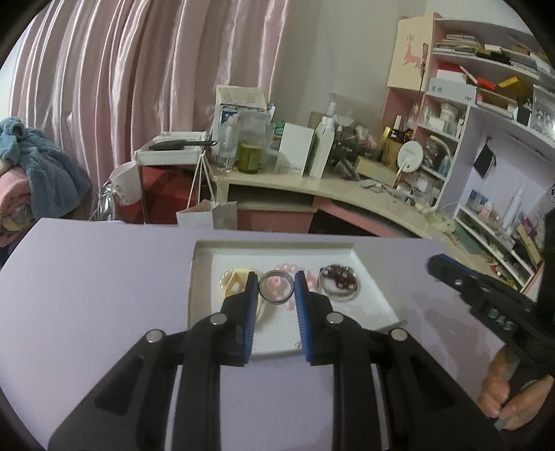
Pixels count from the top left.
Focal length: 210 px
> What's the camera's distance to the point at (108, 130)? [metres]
Around 0.676 m.
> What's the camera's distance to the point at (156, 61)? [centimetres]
That's 61.5 cm.
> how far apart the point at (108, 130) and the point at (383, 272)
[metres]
It's about 1.164 m.
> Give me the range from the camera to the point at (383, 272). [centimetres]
Estimated at 38.7 cm.
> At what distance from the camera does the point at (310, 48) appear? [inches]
About 30.3 in.
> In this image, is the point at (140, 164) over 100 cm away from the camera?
nope
